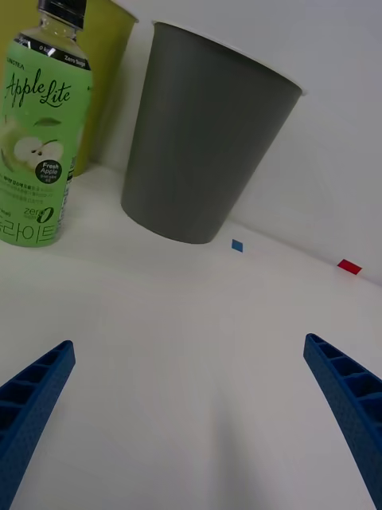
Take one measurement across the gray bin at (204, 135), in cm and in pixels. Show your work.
Physical span ≈ 22.9 cm
Opposite edges: (141, 225), (233, 49)
Span in the image = √((233 − 141)² + (225 − 49)²) = 199 px
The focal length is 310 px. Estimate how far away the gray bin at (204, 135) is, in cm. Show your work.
Distance from the camera = focal length × physical span ÷ span in the image = 310 × 22.9 ÷ 199 = 35.7 cm
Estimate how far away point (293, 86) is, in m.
0.338
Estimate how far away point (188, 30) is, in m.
0.307
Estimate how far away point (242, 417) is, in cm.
22.7
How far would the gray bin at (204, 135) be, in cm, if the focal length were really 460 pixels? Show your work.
Distance from the camera = focal length × physical span ÷ span in the image = 460 × 22.9 ÷ 199 = 52.9 cm
